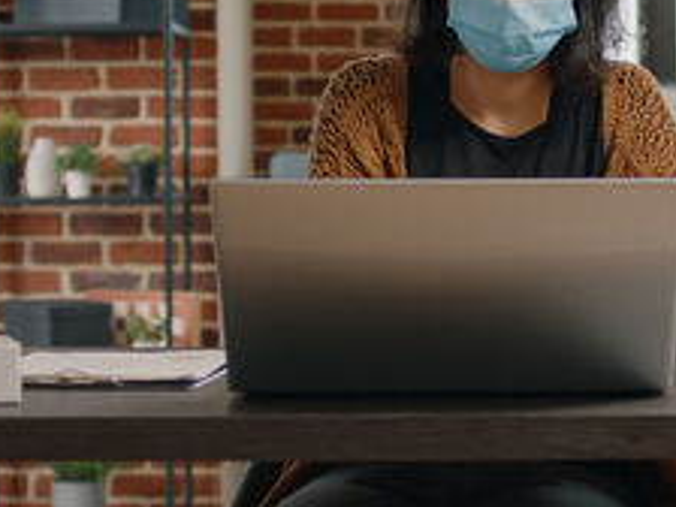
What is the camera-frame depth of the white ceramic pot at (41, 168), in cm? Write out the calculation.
Opposite edges: (37, 137), (42, 199)
Physical size across the view ≈ 14.2 cm
Size in the image = sqrt((42 - 37)^2 + (199 - 137)^2) = 62 px
Focal length ≈ 1600 px
Distance from the camera = focal length * physical size / size in the image = 1600 * 14.2 / 62 = 366.5 cm
